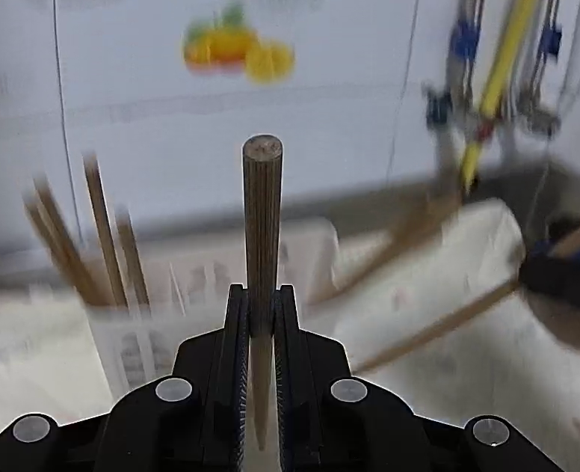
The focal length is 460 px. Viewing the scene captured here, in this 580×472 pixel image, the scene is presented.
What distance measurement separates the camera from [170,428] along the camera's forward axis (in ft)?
0.243

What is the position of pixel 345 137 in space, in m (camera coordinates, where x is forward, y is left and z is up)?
(0.454, -0.057, 0.099)

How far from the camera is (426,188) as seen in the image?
0.525 m

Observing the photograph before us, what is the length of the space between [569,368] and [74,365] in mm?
514

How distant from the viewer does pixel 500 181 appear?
0.583m

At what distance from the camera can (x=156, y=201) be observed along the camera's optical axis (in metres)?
0.401

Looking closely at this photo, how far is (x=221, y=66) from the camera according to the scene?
35.6 centimetres

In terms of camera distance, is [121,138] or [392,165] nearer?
[121,138]

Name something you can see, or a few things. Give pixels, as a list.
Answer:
- utensil holder (176, 298)

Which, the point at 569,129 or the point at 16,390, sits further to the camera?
the point at 569,129

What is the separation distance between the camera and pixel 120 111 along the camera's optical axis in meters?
0.340

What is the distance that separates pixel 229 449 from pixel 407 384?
1.276 ft

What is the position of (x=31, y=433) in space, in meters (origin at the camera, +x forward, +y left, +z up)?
(0.064, 0.043, -0.035)

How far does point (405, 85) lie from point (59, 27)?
0.337 metres

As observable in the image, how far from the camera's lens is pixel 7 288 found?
13.48 inches

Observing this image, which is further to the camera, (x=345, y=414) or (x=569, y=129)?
(x=569, y=129)

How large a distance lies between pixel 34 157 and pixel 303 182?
0.259 m

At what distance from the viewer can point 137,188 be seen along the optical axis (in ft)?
1.267
